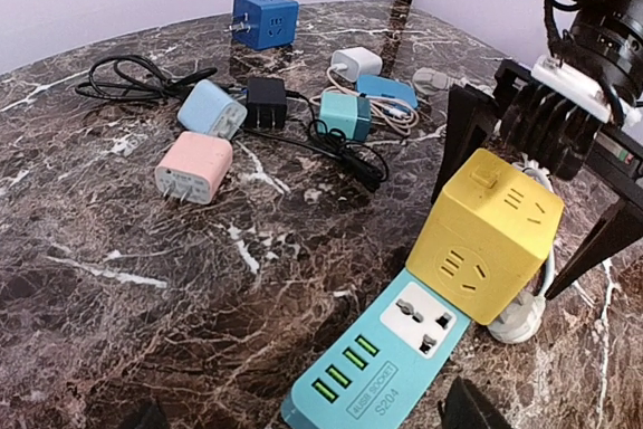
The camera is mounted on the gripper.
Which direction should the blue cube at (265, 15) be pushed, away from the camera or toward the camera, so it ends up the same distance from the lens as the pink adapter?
toward the camera
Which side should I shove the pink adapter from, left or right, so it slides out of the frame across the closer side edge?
right
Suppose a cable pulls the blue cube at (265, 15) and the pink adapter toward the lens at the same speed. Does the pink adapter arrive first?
yes
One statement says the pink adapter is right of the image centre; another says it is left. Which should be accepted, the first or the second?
the second
